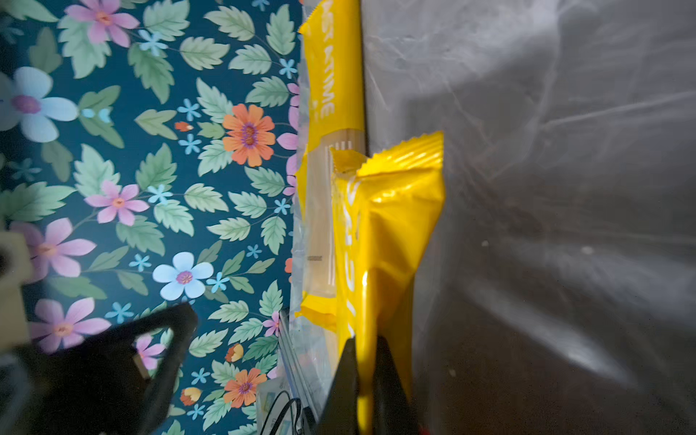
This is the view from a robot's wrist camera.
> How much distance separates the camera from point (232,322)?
approximately 20.0 inches
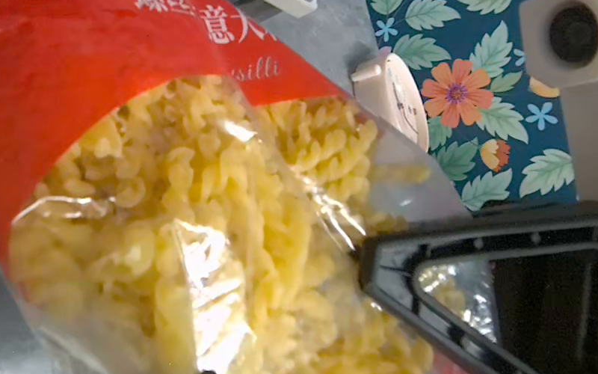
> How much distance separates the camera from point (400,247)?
approximately 6.0 inches
